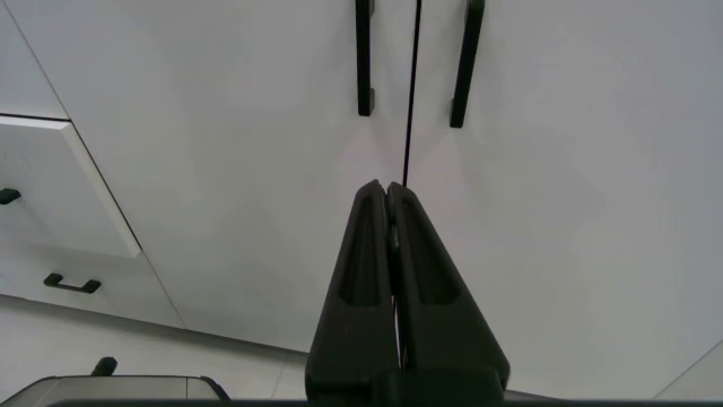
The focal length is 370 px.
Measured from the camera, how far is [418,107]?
0.312 m

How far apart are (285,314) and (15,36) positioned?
46.2 centimetres

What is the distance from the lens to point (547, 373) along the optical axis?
0.529 meters

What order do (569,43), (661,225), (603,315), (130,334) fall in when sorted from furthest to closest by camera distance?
(130,334)
(603,315)
(661,225)
(569,43)

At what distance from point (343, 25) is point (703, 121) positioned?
0.282 m

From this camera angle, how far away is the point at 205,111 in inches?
14.29

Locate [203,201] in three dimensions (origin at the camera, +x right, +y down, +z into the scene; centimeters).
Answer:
(-19.6, -0.7, 44.8)

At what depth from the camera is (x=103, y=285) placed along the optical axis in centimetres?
64.6

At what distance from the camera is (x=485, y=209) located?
365 mm

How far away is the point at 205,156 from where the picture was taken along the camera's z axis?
401 mm

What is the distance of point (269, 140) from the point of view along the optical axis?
0.369m

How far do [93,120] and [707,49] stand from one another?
0.557 meters

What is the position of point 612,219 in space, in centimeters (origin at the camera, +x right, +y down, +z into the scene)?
(23.5, 1.2, 34.3)

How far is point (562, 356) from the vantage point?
1.618ft

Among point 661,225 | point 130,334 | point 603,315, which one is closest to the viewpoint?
point 661,225

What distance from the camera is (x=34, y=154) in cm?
43.8

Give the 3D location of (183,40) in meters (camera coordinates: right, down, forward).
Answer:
(-0.159, -0.148, 0.319)

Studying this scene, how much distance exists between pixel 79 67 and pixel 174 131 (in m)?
0.106

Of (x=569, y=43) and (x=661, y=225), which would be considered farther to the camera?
(x=661, y=225)

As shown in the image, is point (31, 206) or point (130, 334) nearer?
point (31, 206)

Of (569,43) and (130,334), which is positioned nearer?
(569,43)

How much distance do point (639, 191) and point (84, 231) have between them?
2.245ft

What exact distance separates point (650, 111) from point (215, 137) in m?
0.388
